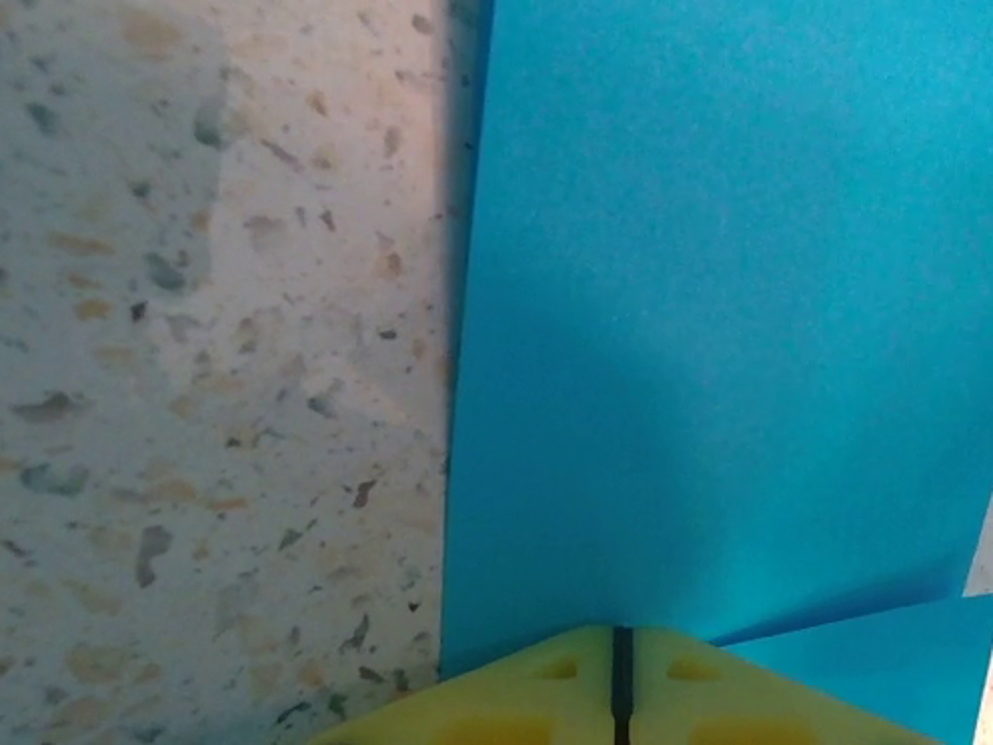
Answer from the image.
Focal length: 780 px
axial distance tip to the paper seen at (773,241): 2.3 cm.
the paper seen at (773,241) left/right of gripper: Right.
